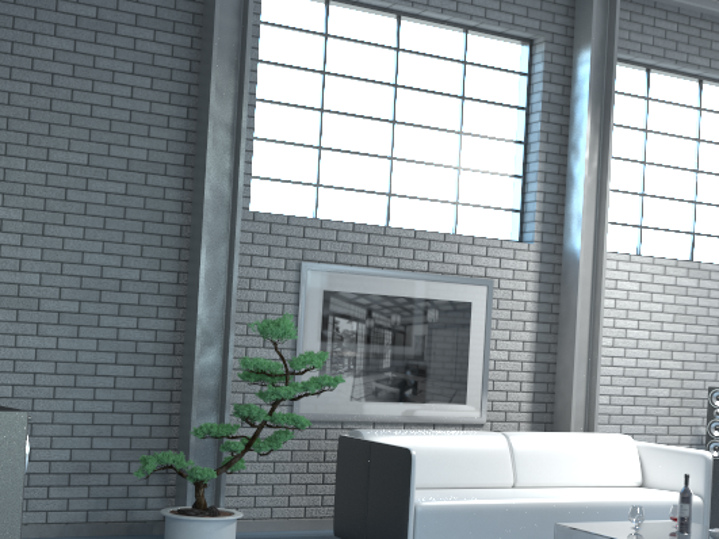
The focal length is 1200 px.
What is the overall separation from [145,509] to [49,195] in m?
1.94

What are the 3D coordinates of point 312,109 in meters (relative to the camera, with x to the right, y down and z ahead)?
(-0.31, -1.05, 7.98)

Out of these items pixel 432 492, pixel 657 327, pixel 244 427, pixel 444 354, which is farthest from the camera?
pixel 657 327

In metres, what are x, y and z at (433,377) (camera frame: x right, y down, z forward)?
(0.51, 0.73, 8.14)

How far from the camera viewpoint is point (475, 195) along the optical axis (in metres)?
8.60

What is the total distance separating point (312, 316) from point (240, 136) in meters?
1.27

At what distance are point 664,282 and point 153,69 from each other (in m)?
4.23

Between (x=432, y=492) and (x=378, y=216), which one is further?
(x=378, y=216)

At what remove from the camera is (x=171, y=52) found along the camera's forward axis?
7346mm

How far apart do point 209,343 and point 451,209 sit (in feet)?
7.27

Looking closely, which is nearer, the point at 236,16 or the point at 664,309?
the point at 236,16

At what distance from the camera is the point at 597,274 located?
8536mm

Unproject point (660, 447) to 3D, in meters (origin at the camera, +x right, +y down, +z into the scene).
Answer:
(1.99, 1.18, 7.86)

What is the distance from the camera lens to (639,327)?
9034 mm

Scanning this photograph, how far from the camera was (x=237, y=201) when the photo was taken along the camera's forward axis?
283 inches

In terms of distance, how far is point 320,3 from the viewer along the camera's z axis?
26.4 feet

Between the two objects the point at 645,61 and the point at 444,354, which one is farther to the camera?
the point at 645,61

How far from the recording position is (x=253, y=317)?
7.54m

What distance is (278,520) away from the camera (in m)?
7.56

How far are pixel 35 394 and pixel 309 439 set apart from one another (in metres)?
1.77

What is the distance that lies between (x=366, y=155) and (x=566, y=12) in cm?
192

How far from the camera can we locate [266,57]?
7.86 m

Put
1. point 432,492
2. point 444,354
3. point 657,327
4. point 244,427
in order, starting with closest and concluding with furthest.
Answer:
point 432,492, point 244,427, point 444,354, point 657,327
